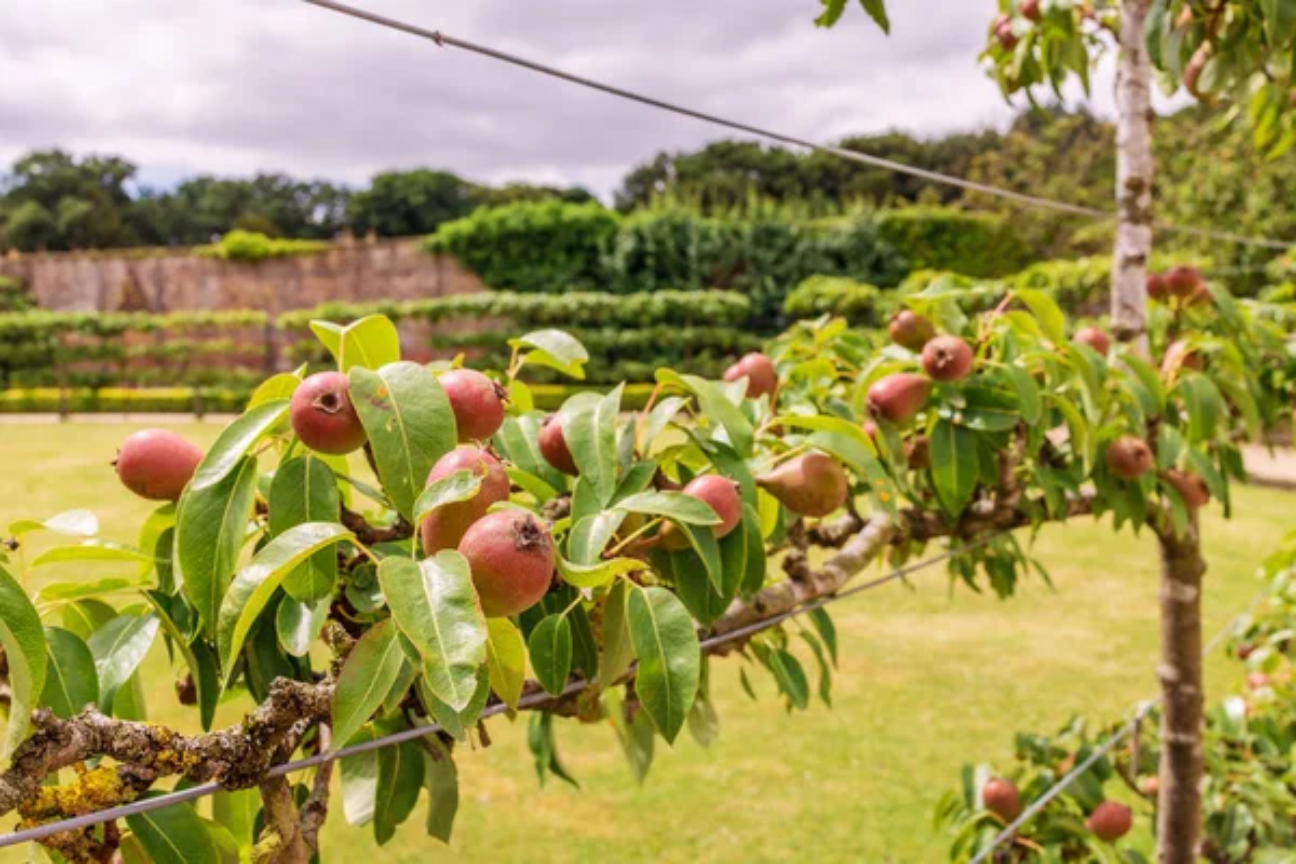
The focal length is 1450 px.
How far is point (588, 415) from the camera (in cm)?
84.6
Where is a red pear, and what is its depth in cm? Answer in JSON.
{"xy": [469, 508], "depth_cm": 71.1}
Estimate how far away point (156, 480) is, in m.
0.786
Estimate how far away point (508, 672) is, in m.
0.709
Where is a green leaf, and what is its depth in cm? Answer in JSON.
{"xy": [214, 538], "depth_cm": 72.3}
